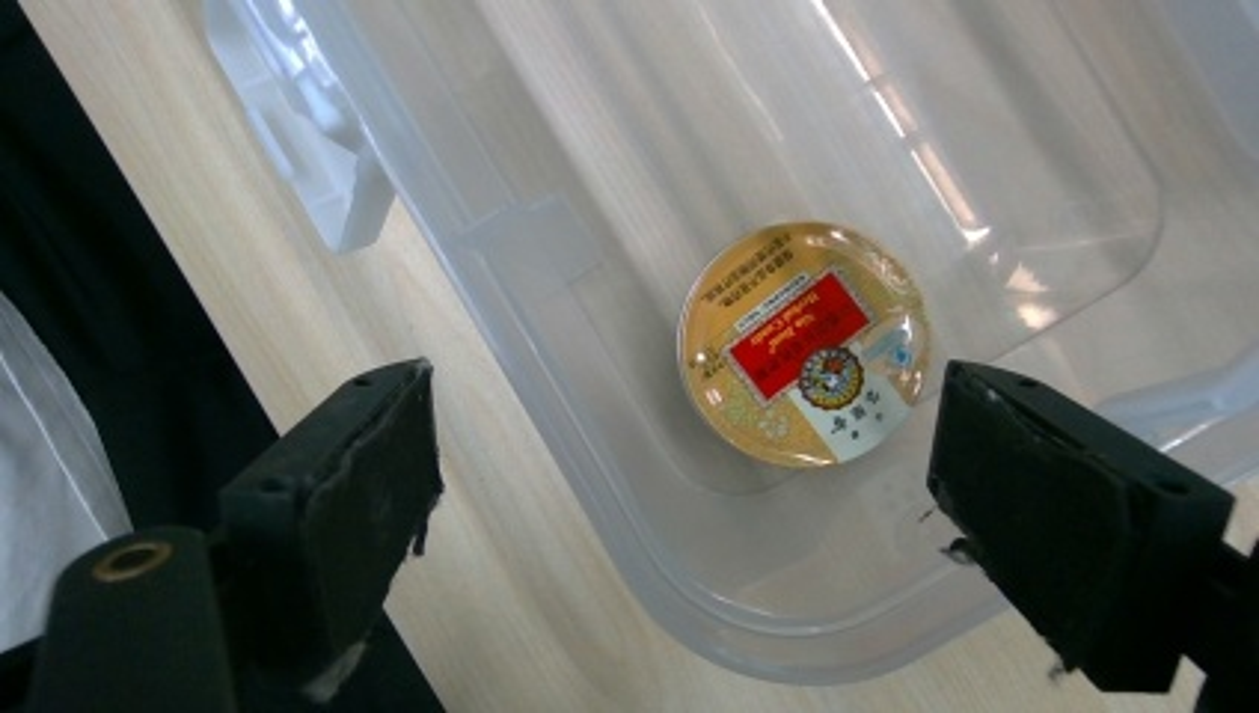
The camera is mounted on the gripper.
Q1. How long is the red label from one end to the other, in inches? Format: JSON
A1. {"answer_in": 1.5}

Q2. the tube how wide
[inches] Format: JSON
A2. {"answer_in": null}

